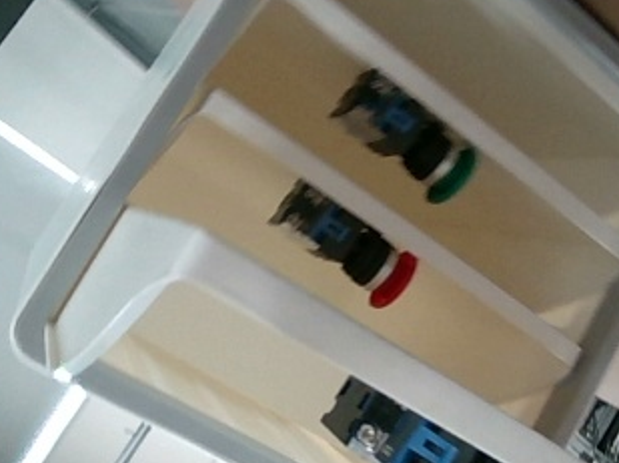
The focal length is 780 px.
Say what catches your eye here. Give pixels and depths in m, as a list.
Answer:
- red-capped button [349, 237]: 0.403 m
- green-capped button [407, 137]: 0.406 m

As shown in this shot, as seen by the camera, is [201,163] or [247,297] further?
[201,163]

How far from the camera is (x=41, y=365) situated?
12.81 inches

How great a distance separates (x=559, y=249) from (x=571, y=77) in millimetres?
108

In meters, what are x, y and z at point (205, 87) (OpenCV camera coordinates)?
(-0.047, -0.066, 0.356)

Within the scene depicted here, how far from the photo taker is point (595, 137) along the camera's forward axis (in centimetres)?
46.5

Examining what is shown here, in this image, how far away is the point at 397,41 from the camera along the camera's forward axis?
0.40 metres

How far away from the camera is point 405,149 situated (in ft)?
1.34

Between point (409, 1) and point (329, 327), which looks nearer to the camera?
point (329, 327)

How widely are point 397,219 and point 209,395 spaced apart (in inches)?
4.96

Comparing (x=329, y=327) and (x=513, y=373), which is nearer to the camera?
(x=329, y=327)

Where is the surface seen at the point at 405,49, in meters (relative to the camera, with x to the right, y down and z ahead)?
(0.050, -0.095, 0.404)

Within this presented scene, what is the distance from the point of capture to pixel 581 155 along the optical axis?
467mm

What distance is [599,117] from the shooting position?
447mm

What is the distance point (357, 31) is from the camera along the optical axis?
372mm

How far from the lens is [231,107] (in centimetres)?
35.0

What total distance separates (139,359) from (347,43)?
182 mm

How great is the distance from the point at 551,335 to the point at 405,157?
0.12 meters
